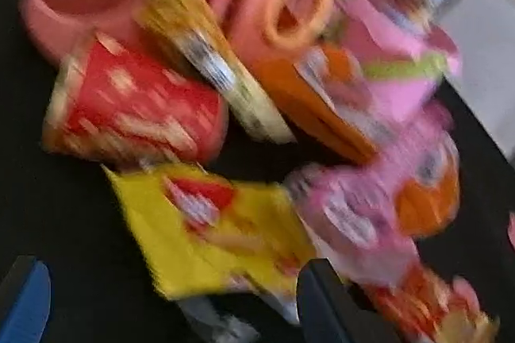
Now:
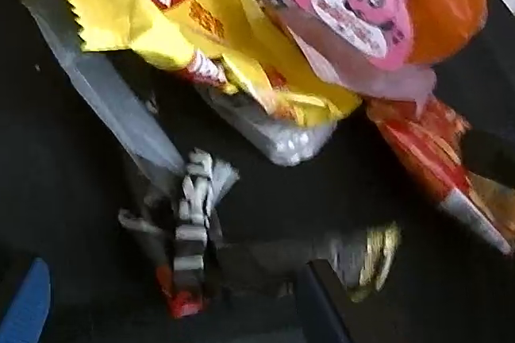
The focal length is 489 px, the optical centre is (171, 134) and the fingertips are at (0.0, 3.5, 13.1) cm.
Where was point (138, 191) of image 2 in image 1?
[184, 337]
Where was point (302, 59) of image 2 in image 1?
[312, 245]
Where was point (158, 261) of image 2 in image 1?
out of view
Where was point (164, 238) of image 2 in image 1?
out of view
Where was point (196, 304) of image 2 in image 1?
out of view
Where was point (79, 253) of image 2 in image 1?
out of view
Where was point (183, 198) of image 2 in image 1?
[211, 342]
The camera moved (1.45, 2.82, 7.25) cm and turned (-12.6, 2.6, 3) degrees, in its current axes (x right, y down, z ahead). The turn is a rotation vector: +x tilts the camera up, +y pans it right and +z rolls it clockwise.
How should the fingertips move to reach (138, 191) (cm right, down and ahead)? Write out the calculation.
Match in image 1: (184, 337)
Lens distortion: too large to triangulate
Estimated depth ≈ 13.8 cm
Right of the camera = (x − centre x) × depth ÷ focal length = (138 − 171) × 13.8 ÷ 489 = -0.9 cm
Down from the camera = (y − centre y) × depth ÷ focal length = (191 − 134) × 13.8 ÷ 489 = 1.6 cm
From the fingertips = (right, down, depth) − fingertips = (-0.9, 1.6, 13.8) − (0.0, 3.5, 13.1) = (-0.9, -1.9, 0.7) cm
Would closing now pinch that exact spot? maybe
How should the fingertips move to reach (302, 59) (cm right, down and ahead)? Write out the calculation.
Match in image 1: (312, 245)
Lens distortion: too large to triangulate
Estimated depth ≈ 16.4 cm
Right of the camera = (x − centre x) × depth ÷ focal length = (302 − 171) × 16.4 ÷ 489 = 4.4 cm
Down from the camera = (y − centre y) × depth ÷ focal length = (59 − 134) × 16.4 ÷ 489 = -2.5 cm
From the fingertips = (right, down, depth) − fingertips = (4.4, -2.5, 16.4) − (0.0, 3.5, 13.1) = (4.4, -6.0, 3.3) cm
Would closing now pinch that exact spot? no
